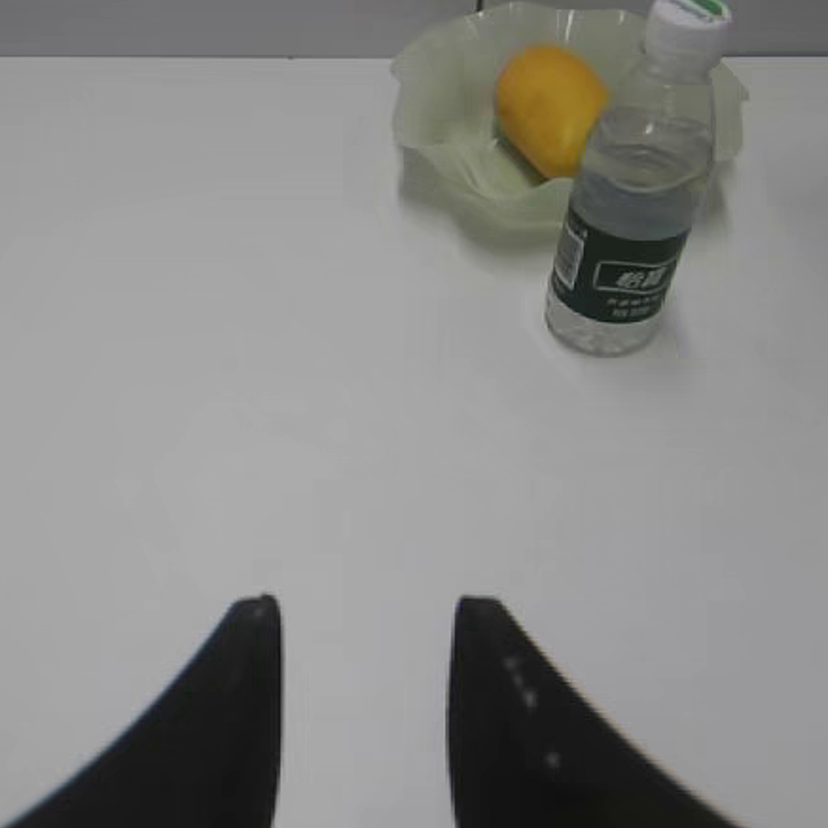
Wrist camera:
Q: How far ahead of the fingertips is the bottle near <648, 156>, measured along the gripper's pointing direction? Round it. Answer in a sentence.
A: Projected onto the approach axis, the distance from the fingertips to the bottle near <648, 156> comes to 31 centimetres.
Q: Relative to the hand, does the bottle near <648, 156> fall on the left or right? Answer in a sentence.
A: With the gripper as reference, the bottle near <648, 156> sits to the right.
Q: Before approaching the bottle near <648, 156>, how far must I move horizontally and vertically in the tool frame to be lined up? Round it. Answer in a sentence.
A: To line the gripper up with the bottle near <648, 156> in its own frame, it should move 13 centimetres to the right and 4 centimetres up.
